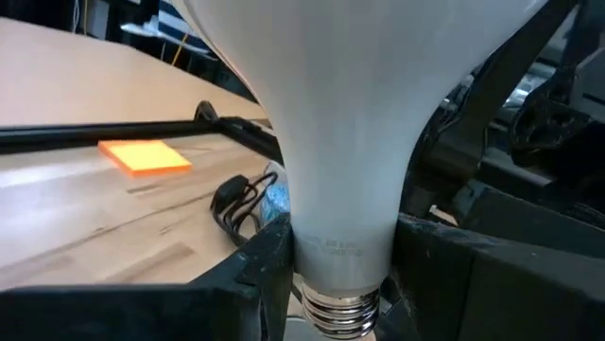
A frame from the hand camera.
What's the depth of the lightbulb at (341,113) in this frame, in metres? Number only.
0.068
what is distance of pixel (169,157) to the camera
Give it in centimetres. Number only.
39.2
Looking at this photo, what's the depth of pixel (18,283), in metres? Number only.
0.180
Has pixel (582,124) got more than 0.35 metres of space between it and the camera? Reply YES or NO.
NO
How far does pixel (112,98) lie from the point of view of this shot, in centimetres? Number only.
52.8
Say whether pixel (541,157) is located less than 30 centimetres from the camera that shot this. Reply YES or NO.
YES
